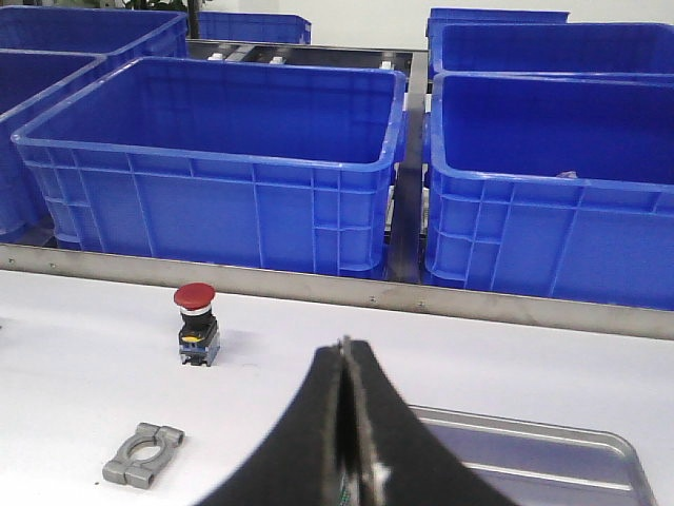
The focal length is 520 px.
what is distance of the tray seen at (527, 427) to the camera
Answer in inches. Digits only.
17.4

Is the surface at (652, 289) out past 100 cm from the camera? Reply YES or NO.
NO

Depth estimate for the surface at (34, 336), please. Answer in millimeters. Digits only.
554

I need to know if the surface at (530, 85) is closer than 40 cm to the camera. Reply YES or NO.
NO

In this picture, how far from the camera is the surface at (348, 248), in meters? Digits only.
0.590

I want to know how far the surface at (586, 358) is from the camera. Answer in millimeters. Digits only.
534

